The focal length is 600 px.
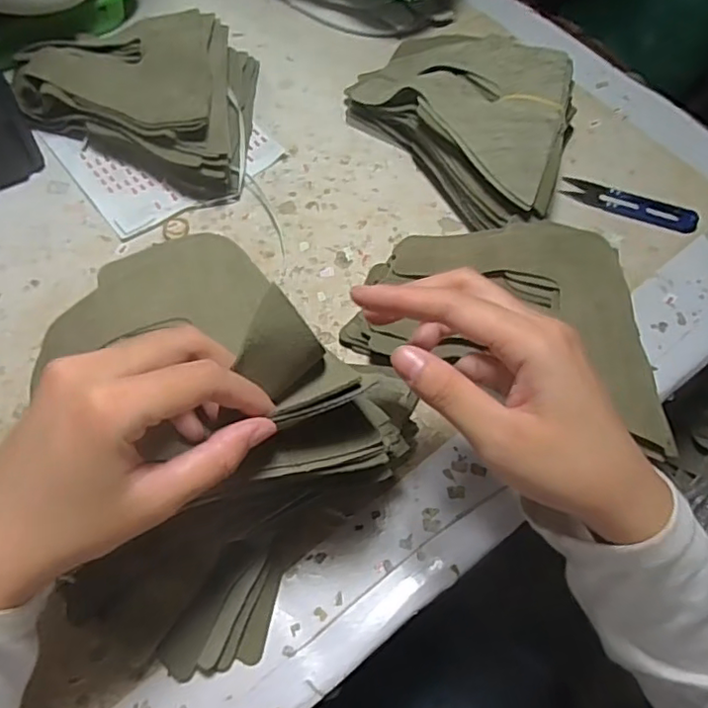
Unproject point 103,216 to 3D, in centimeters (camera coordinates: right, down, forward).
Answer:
(-18.6, -10.3, 44.7)

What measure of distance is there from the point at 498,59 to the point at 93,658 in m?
0.480

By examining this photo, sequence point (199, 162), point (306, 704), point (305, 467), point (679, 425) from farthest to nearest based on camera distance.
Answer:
1. point (679, 425)
2. point (199, 162)
3. point (306, 704)
4. point (305, 467)

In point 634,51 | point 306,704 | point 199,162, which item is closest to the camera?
point 306,704

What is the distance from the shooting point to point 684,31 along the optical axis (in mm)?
1496

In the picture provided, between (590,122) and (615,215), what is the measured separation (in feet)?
0.344

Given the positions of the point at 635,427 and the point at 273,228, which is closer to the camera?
the point at 635,427

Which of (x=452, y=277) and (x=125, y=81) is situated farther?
(x=125, y=81)

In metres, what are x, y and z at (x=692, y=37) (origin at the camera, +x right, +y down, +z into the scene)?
(0.844, -0.790, 1.499)

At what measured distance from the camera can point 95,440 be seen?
0.675ft

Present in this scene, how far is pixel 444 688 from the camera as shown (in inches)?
18.55

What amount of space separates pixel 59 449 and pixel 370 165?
354mm

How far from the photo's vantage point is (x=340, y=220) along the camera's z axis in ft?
1.501

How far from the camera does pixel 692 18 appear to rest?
1481 mm

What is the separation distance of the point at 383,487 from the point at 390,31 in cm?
42.7

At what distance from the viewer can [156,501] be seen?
0.739 feet

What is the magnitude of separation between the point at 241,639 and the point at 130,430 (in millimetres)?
163

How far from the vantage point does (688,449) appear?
0.514 m

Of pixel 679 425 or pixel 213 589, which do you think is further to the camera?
pixel 679 425

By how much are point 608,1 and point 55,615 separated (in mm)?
1851

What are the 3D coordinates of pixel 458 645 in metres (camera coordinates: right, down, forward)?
(0.086, 0.239, 0.493)

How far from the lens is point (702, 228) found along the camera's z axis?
46.8 cm

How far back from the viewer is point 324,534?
1.136 feet
